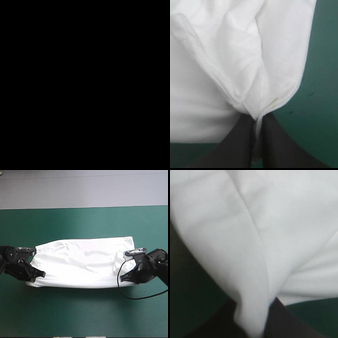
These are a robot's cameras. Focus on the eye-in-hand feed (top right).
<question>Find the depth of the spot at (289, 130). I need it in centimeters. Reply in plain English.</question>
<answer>The range from the camera to the spot at (289, 130) is 22 cm.</answer>
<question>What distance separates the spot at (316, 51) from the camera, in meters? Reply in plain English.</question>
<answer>Along the camera's viewing axis, the spot at (316, 51) is 0.20 m out.</answer>
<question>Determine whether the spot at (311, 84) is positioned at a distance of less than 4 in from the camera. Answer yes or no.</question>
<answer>no</answer>
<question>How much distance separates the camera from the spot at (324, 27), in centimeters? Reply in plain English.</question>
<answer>Measured from the camera, the spot at (324, 27) is 19 cm away.</answer>
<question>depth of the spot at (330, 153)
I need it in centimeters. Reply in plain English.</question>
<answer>The estimated depth of the spot at (330, 153) from the camera is 23 cm.</answer>
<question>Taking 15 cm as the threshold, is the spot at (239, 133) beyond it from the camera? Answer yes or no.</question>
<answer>no</answer>
